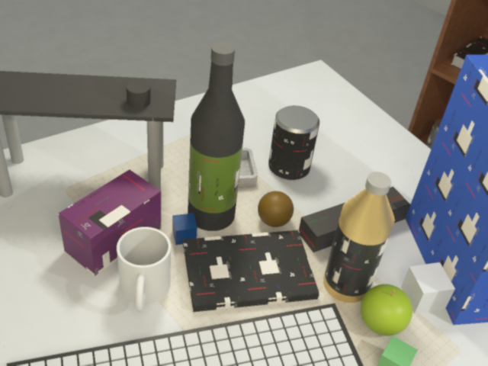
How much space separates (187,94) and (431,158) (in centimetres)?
184.8

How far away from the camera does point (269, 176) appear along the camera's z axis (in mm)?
1070

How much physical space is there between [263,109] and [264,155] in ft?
0.46

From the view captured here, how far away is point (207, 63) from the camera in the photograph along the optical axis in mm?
2853

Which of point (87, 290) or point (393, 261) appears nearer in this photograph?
point (87, 290)

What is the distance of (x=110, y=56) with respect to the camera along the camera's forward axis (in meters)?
2.83

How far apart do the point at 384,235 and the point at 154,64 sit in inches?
85.82

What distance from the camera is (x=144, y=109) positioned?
0.90 m

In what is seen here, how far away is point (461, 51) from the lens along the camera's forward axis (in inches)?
72.12

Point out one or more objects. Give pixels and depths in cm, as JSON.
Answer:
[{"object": "bottle", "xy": [360, 241], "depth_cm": 80.1}]

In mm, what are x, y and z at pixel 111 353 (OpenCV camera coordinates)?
(-165, 212, 777)

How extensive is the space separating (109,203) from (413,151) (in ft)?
1.91

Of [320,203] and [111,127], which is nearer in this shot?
[320,203]

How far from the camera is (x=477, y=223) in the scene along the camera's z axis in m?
0.80

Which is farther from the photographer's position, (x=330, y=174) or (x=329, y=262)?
(x=330, y=174)

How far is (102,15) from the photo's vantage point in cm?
309.3

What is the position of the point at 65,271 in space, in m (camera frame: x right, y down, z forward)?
(-0.254, 0.126, 0.885)

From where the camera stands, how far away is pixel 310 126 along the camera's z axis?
1002 millimetres
